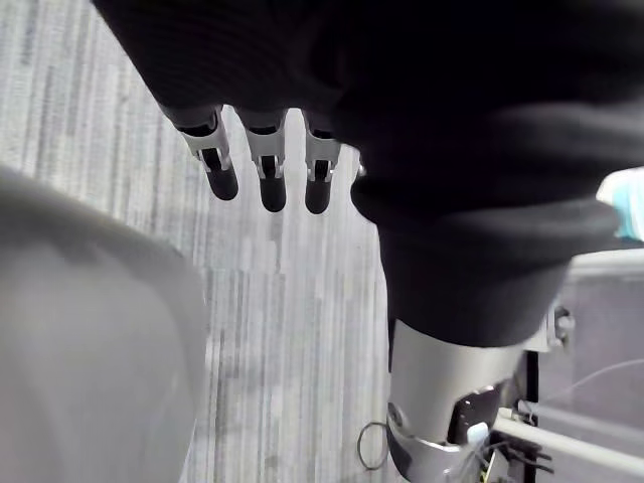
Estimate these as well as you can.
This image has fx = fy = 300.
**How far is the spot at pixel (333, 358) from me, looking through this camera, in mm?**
roughly 860 millimeters

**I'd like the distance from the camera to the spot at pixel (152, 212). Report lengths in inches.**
roughly 23.1 inches

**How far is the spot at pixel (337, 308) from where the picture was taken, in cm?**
roughly 87.3 centimeters

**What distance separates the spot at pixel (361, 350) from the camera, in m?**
roughly 0.925 meters

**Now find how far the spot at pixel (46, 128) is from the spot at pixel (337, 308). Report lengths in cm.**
roughly 71.8 centimeters

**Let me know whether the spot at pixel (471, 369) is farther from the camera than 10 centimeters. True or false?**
false

